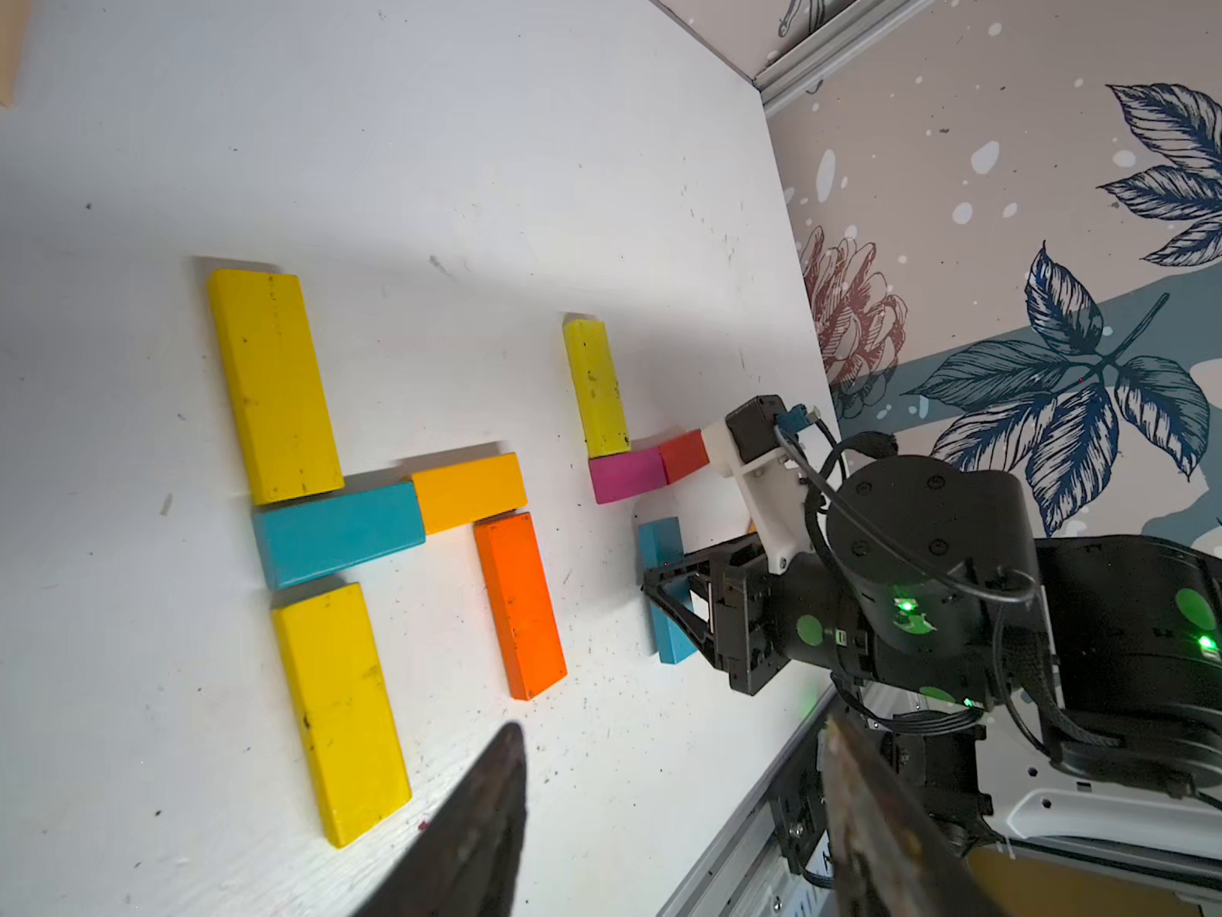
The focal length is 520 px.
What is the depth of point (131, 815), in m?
0.17
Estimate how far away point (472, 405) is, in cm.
29.8
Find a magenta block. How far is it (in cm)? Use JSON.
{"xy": [630, 473], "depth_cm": 36.3}
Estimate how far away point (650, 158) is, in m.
0.49
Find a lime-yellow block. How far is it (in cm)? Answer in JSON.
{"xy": [331, 663], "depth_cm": 21.0}
